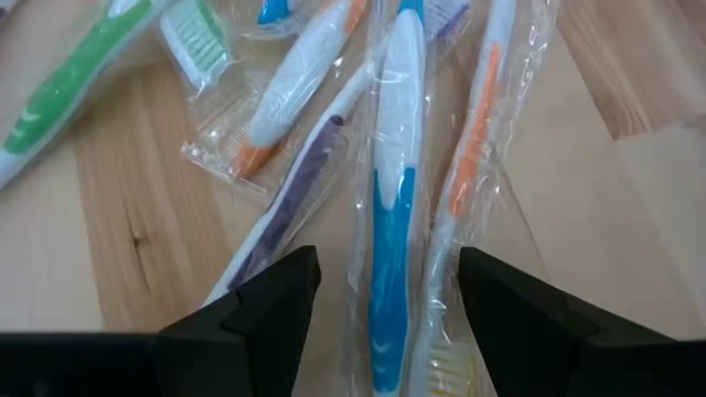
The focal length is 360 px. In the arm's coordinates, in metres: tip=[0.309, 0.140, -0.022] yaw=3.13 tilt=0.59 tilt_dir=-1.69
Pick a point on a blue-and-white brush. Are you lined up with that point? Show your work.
Blue-and-white brush: pixel (393, 210)
Spot straight below the gripper: (387, 261)
Gap right in the picture ≈ -0.001 m
Gap up in the picture ≈ 0.013 m
Picture right, in the arm's axes = (cos(yaw), sin(yaw)) = (cos(3.13), sin(3.13)) = (-1.000, 0.012)
Picture up, in the arm's axes = (-sin(yaw), cos(yaw)) = (-0.012, -1.000)
Move = gap right × picture right + gap up × picture up = -0.001 × (-1.000, 0.012) + 0.013 × (-0.012, -1.000) = (0.001, -0.013) m
Target = tip + move = (0.309, 0.140) + (0.001, -0.013) = (0.310, 0.127) m
Distance to move = √(0.001² + (-0.013)²) = 0.013 m
Lined up (within 0.02 m)? 0.013 < 0.02, so yes
